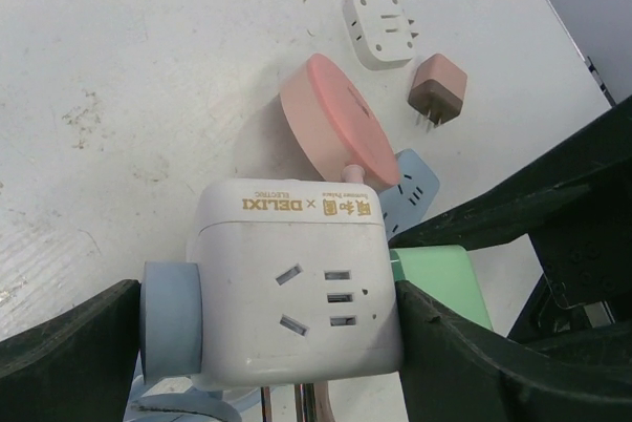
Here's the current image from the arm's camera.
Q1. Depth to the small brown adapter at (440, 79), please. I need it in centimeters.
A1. 38 cm.

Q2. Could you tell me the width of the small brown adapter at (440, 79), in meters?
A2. 0.05 m.

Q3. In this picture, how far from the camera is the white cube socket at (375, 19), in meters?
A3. 0.37 m.

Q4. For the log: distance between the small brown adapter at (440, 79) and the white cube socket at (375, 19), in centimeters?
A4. 7 cm.

